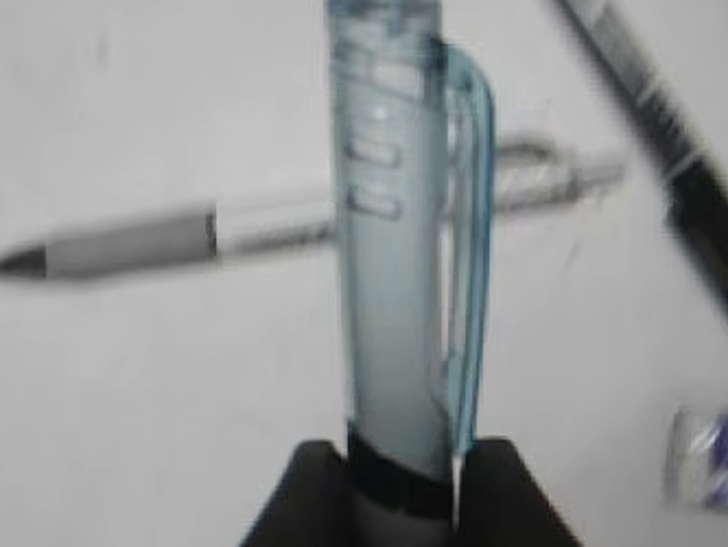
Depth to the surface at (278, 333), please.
about 0.249 m

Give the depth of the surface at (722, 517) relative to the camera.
about 0.239 m

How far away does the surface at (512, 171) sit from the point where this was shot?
about 0.236 m

